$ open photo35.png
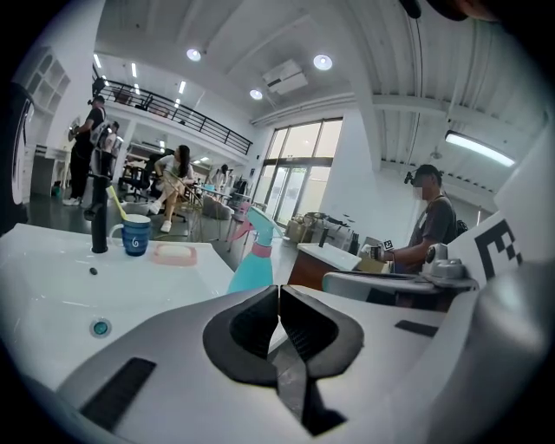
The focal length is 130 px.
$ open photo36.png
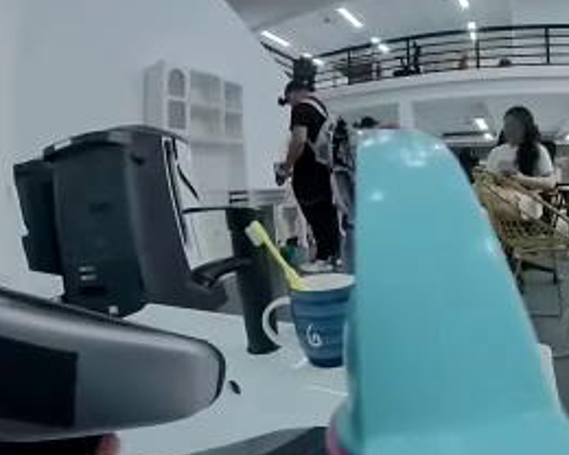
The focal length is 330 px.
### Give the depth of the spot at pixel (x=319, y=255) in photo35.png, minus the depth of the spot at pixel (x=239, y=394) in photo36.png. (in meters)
0.53

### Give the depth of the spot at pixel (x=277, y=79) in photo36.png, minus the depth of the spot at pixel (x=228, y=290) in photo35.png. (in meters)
4.01

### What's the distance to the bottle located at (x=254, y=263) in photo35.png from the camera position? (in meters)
0.19

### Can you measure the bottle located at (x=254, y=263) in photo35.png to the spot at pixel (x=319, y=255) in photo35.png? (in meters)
0.76

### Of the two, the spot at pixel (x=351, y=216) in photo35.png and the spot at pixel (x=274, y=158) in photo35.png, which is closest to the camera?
spot at pixel (x=351, y=216) in photo35.png

